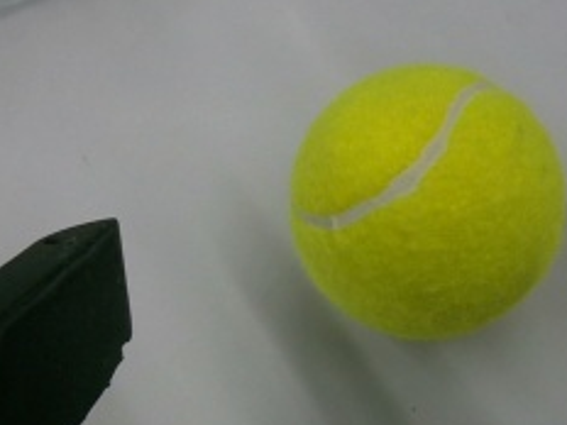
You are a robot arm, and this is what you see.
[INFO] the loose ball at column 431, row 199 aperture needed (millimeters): 59
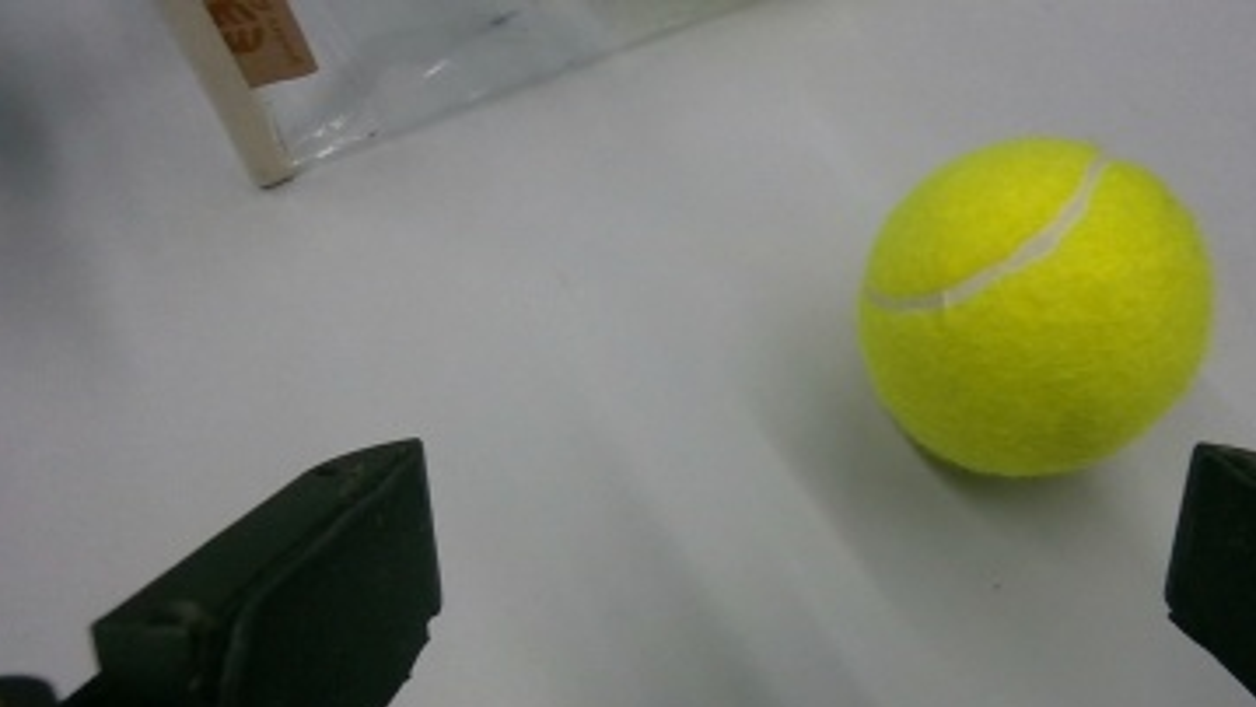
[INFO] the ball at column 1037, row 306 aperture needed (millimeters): 62
